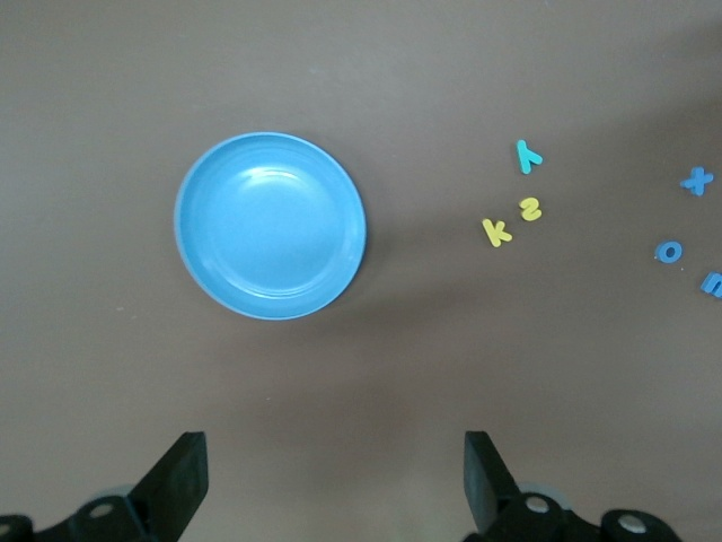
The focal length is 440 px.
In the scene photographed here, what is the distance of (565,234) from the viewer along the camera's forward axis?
48.1cm

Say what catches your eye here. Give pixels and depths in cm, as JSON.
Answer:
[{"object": "blue plate", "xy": [271, 226], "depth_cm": 47.2}]

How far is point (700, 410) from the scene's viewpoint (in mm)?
539

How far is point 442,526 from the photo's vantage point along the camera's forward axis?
0.586 metres

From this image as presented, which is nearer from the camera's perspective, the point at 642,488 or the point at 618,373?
the point at 618,373

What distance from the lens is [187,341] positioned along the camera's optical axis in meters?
0.516

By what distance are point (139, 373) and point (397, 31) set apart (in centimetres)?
48.1

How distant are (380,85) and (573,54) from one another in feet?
0.638

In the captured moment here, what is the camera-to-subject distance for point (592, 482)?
0.567m

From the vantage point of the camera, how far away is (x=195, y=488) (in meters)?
0.141

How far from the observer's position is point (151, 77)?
43.8 cm

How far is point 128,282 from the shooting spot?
1.629ft

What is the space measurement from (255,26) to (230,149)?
12.1cm

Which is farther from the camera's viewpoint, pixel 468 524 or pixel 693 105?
pixel 468 524

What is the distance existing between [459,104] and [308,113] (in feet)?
0.508

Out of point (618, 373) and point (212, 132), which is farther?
point (618, 373)

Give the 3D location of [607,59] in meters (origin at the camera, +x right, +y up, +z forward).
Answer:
(0.243, 0.217, 0.433)

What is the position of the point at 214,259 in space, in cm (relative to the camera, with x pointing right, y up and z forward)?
(-16.3, 1.8, 47.6)
